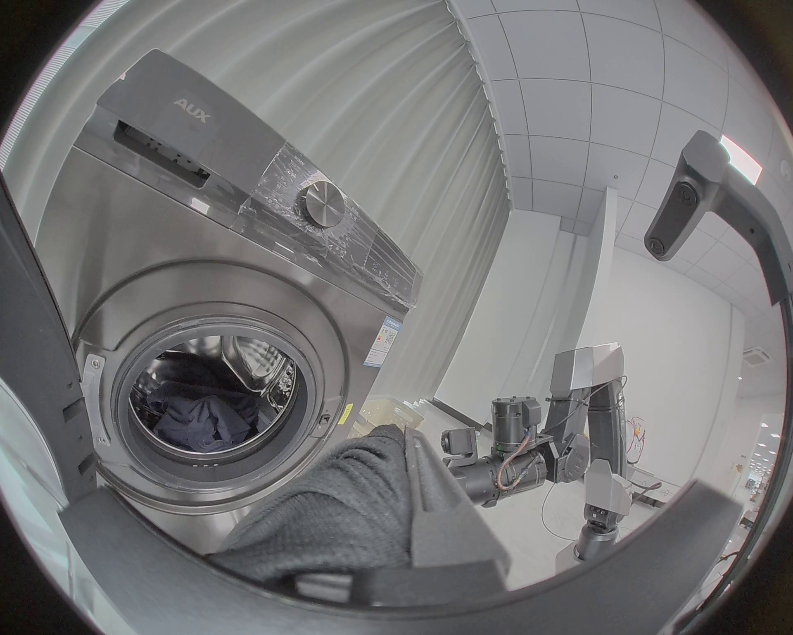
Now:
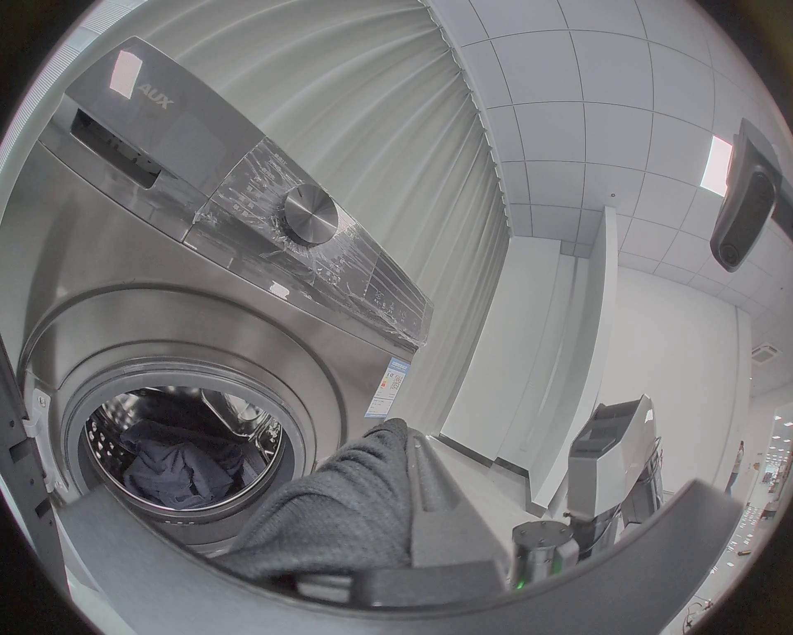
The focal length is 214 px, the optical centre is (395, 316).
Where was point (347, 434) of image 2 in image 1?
[349, 381]
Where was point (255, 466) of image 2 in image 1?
[268, 415]
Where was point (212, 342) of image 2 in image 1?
[250, 301]
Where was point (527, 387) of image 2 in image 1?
[518, 358]
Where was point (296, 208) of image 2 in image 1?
[314, 200]
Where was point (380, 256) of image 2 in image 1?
[377, 233]
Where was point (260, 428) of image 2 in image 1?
[271, 383]
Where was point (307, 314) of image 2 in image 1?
[321, 279]
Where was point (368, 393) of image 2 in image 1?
[367, 345]
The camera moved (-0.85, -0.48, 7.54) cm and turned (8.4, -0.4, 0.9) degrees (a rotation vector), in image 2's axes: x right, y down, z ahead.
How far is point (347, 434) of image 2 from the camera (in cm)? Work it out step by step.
Same point in image 1: (349, 381)
Lens distortion: too large to triangulate
Estimated depth ≈ 31.3 cm
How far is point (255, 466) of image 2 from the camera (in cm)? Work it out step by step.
Same point in image 1: (268, 415)
Lens distortion: too large to triangulate
Estimated depth ≈ 36.5 cm
